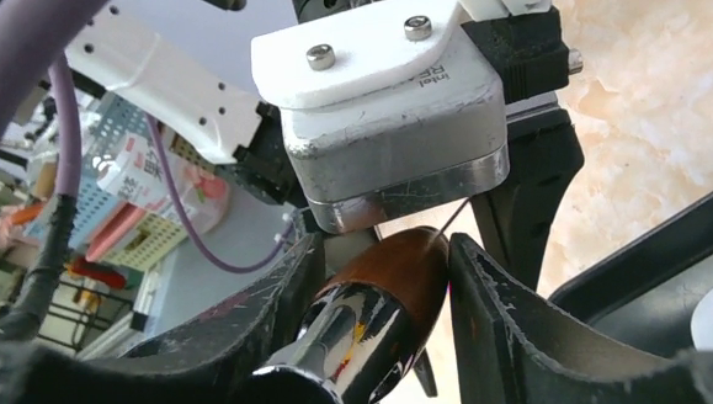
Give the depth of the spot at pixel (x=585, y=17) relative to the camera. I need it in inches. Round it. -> 17
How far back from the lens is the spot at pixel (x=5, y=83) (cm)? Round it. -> 6
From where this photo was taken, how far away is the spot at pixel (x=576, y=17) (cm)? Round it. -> 45
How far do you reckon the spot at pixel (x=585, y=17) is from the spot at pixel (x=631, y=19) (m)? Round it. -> 0.05
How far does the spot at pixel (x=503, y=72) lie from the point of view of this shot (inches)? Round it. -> 4
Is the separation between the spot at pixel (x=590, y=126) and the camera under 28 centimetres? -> No.
